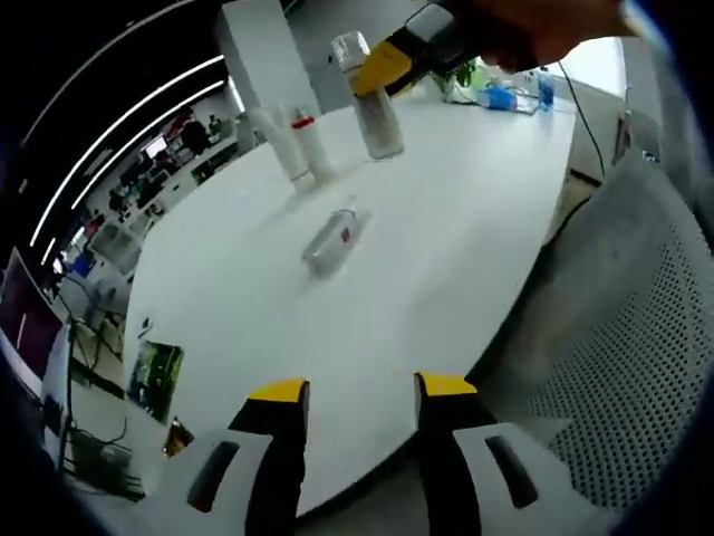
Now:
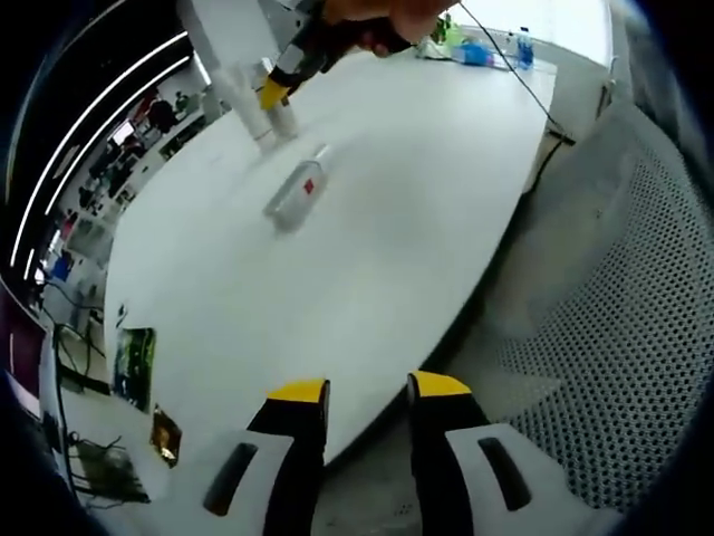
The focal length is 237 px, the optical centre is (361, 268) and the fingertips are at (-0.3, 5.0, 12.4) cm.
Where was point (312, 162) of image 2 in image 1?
[348, 211]
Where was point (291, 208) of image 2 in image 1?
[328, 254]
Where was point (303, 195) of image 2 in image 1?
[340, 243]
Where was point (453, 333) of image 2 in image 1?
[475, 374]
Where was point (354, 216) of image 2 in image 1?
[386, 268]
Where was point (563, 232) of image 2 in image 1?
[582, 280]
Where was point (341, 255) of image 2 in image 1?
[373, 304]
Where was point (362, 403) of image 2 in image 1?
[377, 441]
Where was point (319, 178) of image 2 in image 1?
[355, 227]
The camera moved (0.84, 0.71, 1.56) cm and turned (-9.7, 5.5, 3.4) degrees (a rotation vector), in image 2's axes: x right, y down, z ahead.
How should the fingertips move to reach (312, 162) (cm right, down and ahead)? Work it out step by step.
Same point in image 1: (348, 211)
Lens distortion: small
Without the rotation = (348, 211) rotated by (9.7, -5.5, -3.4) degrees = (319, 167)
Disparity in x = 319 - 312 = 7 px, too small to triangulate
Depth: about 24.8 cm
Right of the camera: about -5.5 cm
Down from the camera: about -12.1 cm
From the fingertips = (right, down, depth) - fingertips = (-5.5, -12.1, 24.8) - (-0.3, 5.0, 12.4) = (-5.2, -17.1, 12.4) cm
Would closing now pinch that exact spot? no
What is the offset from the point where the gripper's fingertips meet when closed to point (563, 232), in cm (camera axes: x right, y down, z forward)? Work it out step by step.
Same point in image 1: (582, 280)
Lens distortion: too large to triangulate
Depth: about 15.1 cm
Right of the camera: about 18.0 cm
Down from the camera: about -3.1 cm
From the fingertips = (right, down, depth) - fingertips = (18.0, -3.1, 15.1) - (-0.3, 5.0, 12.4) = (18.3, -8.1, 2.7) cm
Would closing now pinch that exact spot? no
